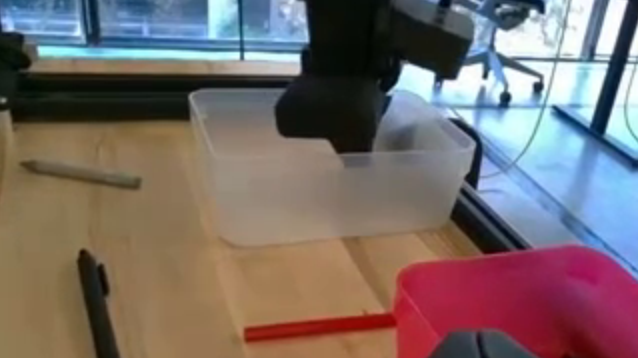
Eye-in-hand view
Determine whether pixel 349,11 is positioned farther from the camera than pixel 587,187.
nope
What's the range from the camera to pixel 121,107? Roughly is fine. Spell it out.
sixty-one centimetres
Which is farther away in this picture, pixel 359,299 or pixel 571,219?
pixel 571,219
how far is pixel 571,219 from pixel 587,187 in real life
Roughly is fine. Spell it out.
thirty-four centimetres
